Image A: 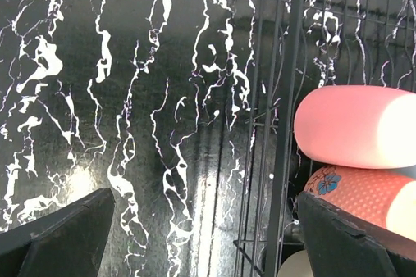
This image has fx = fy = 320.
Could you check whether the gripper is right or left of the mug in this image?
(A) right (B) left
(B) left
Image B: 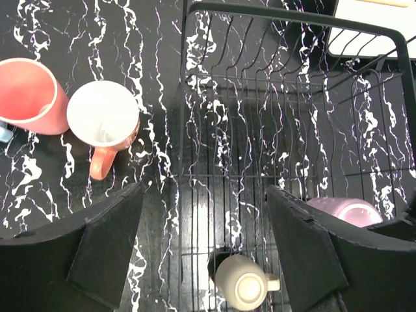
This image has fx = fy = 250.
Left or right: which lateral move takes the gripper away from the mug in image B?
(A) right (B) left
(A) right
